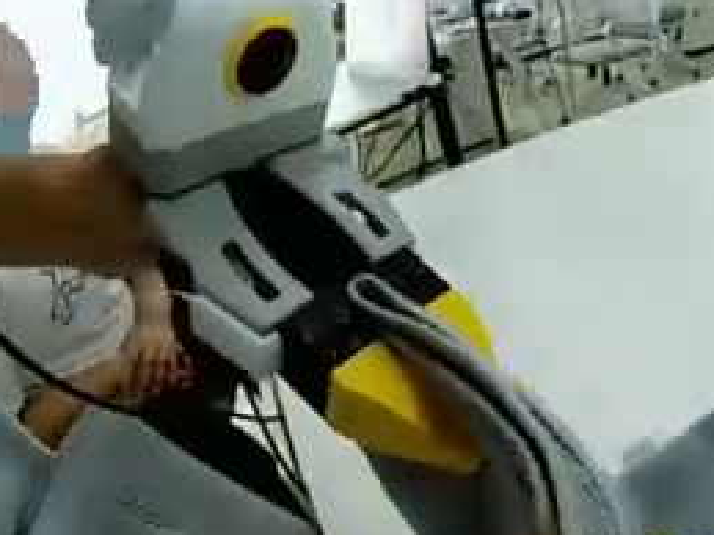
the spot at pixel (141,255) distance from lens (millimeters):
225
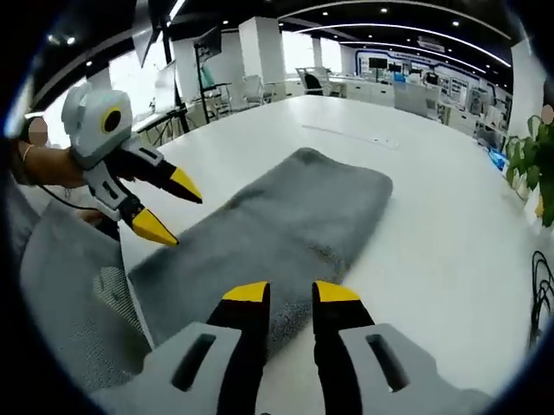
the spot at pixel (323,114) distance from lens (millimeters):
642
